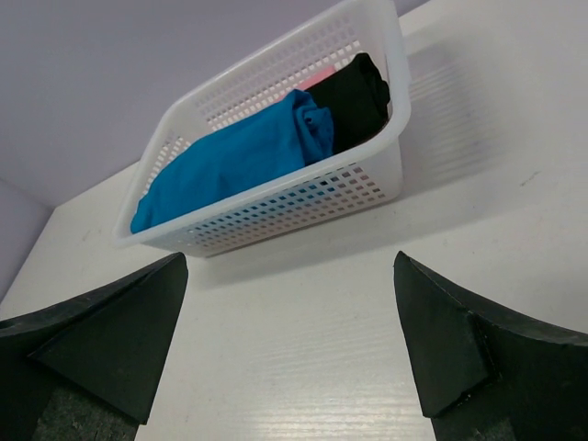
[request] I want the one farther from the camera, the spot at pixel (405, 428) or the spot at pixel (300, 97).
[reply] The spot at pixel (300, 97).
[request] From where the camera sits, does the spot at pixel (37, 384) lie nearer than the spot at pixel (4, 185)? (yes/no)
[reply] Yes.
[request] Is the spot at pixel (553, 313) less than 90 mm away from where the picture was taken? (yes/no)
[reply] No.
[request] At what distance from the camera does the spot at pixel (540, 174) appear?
[reply] 285 mm.
